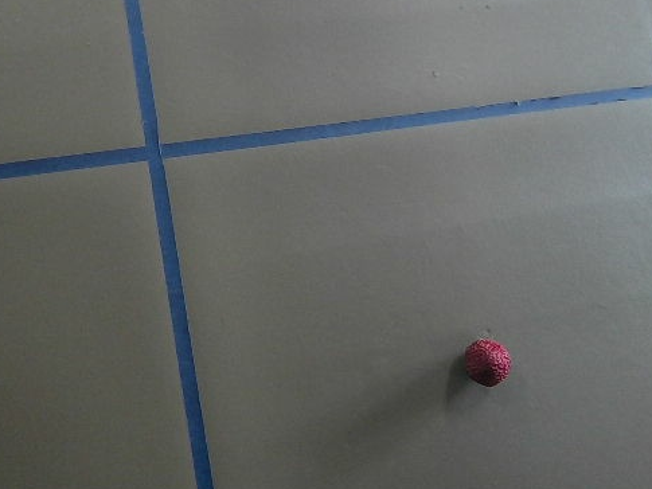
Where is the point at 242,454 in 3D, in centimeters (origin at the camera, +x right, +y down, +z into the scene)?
(-5.3, 13.4, 40.2)

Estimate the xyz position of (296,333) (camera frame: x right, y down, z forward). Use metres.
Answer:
(-0.019, 0.059, 0.417)

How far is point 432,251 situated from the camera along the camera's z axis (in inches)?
17.24

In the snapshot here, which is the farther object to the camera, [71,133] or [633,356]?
[633,356]

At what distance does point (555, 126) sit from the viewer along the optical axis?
465 mm

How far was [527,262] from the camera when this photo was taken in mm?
448

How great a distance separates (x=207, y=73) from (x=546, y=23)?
0.261m

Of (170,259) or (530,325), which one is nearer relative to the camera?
(170,259)

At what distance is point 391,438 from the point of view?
1.370 ft

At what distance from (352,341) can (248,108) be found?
175mm

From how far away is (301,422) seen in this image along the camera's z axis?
41.0 cm

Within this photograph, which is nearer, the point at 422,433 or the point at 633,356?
the point at 422,433

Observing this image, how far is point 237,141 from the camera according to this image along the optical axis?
428 mm

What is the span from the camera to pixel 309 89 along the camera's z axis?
439mm

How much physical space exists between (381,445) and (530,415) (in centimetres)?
10.8

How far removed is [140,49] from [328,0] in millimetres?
137

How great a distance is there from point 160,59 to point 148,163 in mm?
72

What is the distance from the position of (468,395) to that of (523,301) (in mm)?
78

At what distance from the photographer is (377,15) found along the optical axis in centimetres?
45.3

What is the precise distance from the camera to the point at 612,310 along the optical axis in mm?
454

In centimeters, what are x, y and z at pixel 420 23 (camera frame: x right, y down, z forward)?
(7.0, -16.4, 45.8)
